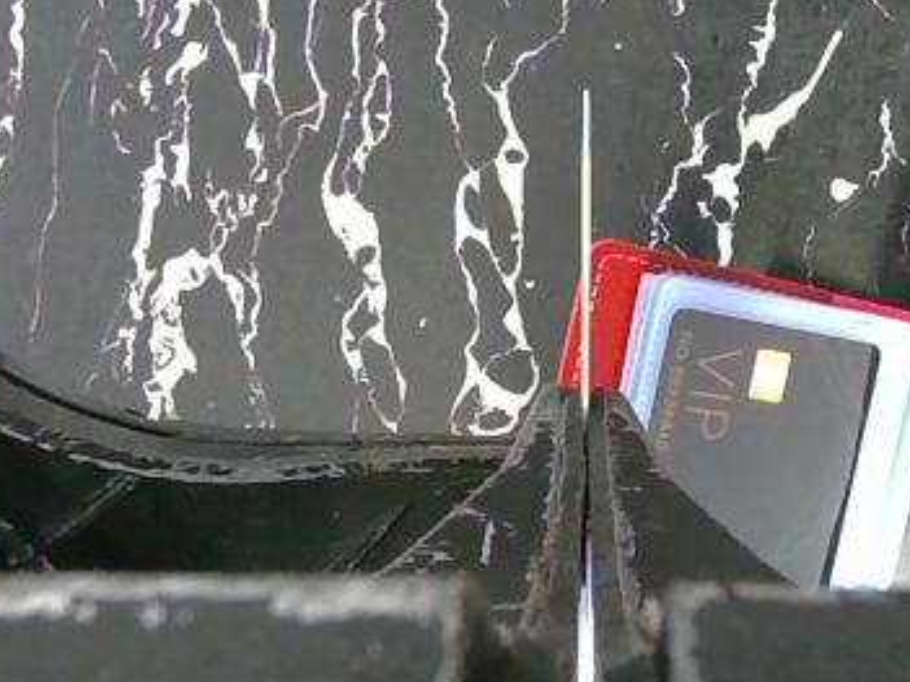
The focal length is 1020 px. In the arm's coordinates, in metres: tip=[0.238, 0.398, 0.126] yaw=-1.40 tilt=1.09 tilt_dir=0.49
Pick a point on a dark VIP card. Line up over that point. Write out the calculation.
Dark VIP card: pixel (760, 408)
Where the gripper would land: (810, 421)
Error right in the picture ≈ -0.009 m
Error up in the picture ≈ 0.003 m
Picture right, in the arm's axes = (cos(yaw), sin(yaw)) = (cos(-1.40), sin(-1.40)) = (0.170, -0.985)
Picture up, in the arm's axes = (-sin(yaw), cos(yaw)) = (0.985, 0.170)
Move = error right × picture right + error up × picture up = -0.009 × (0.170, -0.985) + 0.003 × (0.985, 0.170) = (0.001, 0.009) m
Goal = tip + move = (0.238, 0.398) + (0.001, 0.009) = (0.239, 0.407) m
Distance to move = √(0.001² + 0.009²) = 0.009 m
Lined up before moving (within 0.02 m)? 0.009 < 0.02, so yes
